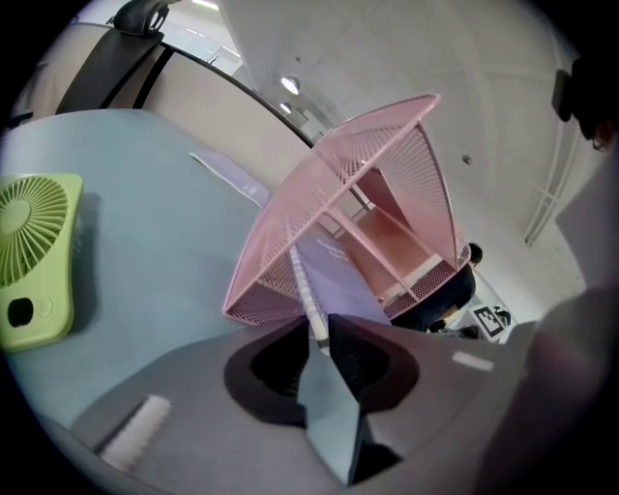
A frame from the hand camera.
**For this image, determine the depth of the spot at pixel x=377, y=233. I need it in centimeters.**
33

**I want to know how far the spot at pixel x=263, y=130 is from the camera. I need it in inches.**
17

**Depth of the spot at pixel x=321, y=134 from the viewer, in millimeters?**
5018

